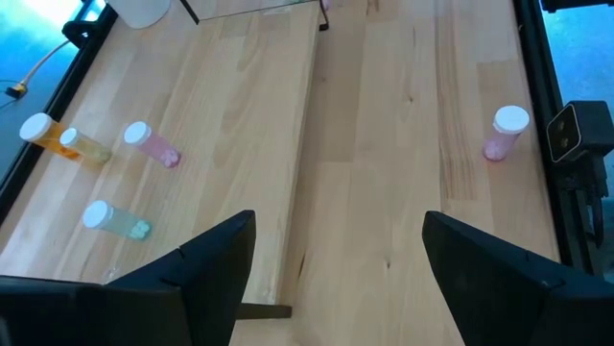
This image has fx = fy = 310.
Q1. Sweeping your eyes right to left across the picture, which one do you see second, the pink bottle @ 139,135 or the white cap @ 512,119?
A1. The pink bottle.

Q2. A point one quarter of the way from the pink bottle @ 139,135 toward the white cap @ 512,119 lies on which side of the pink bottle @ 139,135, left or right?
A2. Right.

